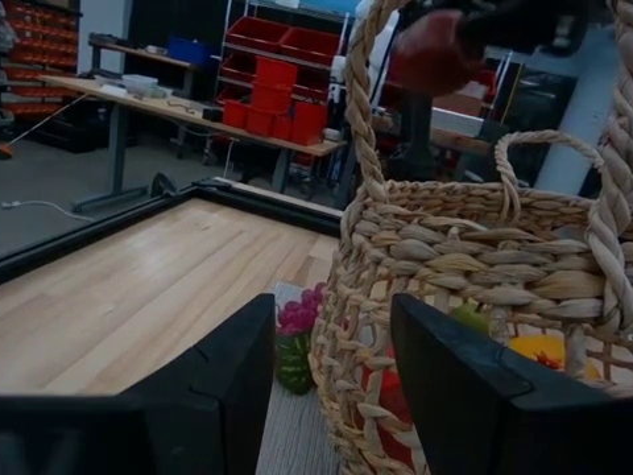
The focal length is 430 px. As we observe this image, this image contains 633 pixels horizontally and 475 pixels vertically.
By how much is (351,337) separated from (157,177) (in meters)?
0.655

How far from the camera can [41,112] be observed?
3.896m

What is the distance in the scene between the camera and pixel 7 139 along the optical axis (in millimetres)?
3718

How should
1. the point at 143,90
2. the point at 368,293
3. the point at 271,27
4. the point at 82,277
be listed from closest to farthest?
the point at 368,293
the point at 82,277
the point at 143,90
the point at 271,27

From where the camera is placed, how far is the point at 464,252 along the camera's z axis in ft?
0.603

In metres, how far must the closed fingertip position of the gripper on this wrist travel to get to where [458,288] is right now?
0.086

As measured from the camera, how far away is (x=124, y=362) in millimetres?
350

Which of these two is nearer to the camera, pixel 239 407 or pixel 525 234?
pixel 239 407

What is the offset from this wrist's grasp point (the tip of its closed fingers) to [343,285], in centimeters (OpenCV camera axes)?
(0.8, 0.6, 12.0)

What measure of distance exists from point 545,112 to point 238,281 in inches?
183.69

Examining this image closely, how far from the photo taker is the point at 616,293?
153 millimetres

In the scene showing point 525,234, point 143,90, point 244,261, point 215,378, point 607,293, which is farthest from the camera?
point 143,90

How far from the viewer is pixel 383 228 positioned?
222mm

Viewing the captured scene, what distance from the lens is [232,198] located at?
2.655 ft

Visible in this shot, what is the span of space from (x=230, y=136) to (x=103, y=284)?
1982 mm

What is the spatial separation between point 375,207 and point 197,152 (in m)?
4.395

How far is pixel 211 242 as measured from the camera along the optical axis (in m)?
0.624

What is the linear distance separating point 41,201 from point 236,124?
1473mm

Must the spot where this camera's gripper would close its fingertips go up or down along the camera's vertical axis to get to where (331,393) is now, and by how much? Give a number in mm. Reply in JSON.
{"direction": "down", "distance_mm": 61}

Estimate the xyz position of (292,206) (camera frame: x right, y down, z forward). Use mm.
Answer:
(-49, -60, 836)

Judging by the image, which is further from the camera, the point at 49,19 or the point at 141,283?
the point at 49,19

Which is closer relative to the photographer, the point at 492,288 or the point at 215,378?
the point at 215,378

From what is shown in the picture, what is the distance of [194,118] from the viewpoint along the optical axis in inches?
93.42

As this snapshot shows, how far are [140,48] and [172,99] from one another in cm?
186.6

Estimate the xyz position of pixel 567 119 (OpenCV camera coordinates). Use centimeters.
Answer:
(250.0, -117.7, 433.1)

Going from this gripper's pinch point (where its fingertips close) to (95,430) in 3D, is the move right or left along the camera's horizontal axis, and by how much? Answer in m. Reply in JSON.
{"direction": "left", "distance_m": 0.024}

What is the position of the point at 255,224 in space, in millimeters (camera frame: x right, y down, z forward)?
(-107, -22, 735)
